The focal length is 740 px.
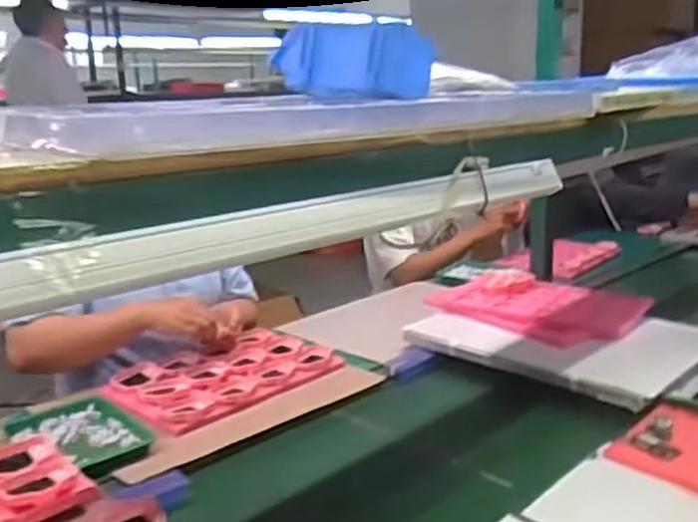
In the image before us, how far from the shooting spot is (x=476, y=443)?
1066 mm

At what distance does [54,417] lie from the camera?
1.160 metres

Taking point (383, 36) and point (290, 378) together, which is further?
point (290, 378)

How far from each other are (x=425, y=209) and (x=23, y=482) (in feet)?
1.829

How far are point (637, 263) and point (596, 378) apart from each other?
0.750 metres

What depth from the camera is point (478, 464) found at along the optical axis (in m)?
1.018

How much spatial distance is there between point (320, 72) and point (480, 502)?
578mm

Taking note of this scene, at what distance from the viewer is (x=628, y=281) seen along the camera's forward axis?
1.761 metres

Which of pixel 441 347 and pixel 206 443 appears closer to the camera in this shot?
pixel 206 443

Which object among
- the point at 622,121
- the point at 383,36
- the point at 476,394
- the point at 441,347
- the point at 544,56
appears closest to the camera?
the point at 383,36

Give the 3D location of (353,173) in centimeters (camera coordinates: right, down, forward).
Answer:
(0.4, -8.3, 70.2)

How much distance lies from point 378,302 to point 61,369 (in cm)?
77.0

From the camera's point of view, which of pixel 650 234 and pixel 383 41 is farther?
pixel 650 234

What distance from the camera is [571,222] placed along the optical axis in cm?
227.3

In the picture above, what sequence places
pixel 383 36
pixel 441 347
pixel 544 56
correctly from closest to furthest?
1. pixel 383 36
2. pixel 441 347
3. pixel 544 56

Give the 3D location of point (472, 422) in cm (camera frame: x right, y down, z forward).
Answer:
(18.9, 24.9, 113.2)

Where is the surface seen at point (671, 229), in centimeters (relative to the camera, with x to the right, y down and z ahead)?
(103.4, -10.1, 236.3)

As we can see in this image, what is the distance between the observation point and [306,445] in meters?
1.084

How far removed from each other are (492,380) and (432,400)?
118mm

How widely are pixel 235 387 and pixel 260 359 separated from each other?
0.375 feet

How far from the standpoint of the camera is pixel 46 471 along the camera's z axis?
0.852m

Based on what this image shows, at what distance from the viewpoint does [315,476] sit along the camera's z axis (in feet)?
3.326

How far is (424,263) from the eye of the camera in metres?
2.063
